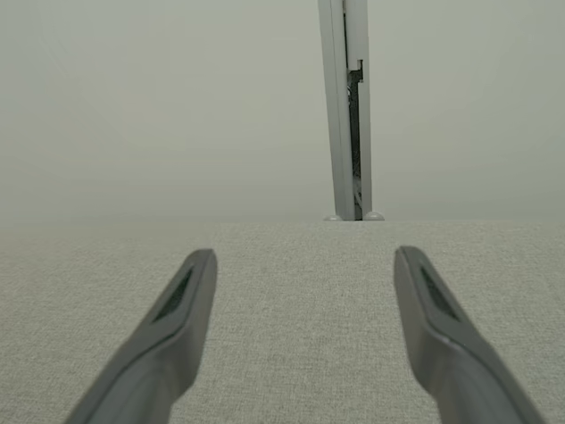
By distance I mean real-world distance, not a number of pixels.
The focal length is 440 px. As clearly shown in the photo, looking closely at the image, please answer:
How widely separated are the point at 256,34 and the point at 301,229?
0.372 meters

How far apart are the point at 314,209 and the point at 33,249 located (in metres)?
0.453

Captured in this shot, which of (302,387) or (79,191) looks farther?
(79,191)

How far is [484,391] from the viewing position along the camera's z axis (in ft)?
0.220

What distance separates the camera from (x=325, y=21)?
26.36 inches

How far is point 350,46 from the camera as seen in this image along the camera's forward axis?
26.88 inches

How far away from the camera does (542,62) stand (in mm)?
627

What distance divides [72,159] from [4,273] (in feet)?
1.479

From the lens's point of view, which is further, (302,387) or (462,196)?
(462,196)

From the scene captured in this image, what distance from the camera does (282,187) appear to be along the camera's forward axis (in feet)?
2.605

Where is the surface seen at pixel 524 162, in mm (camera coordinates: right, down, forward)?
(388, -79, 690)

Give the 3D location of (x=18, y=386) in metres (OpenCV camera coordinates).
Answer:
(-0.174, 0.115, 0.289)

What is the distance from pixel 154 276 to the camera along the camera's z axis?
1.318 feet

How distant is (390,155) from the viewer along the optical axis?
2.423 ft

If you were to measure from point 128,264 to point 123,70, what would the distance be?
457mm

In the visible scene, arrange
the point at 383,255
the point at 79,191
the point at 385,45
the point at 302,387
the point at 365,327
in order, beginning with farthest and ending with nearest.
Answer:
the point at 79,191 → the point at 385,45 → the point at 383,255 → the point at 365,327 → the point at 302,387

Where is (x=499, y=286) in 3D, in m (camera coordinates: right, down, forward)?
(0.167, 0.057, 0.329)

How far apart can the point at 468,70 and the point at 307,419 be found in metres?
0.595

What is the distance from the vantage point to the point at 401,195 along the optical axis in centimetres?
76.3

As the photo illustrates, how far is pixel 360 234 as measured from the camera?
0.448 m

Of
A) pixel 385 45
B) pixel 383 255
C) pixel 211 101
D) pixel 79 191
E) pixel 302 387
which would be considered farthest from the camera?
pixel 79 191

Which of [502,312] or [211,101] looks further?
[211,101]

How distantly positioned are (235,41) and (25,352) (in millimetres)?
547
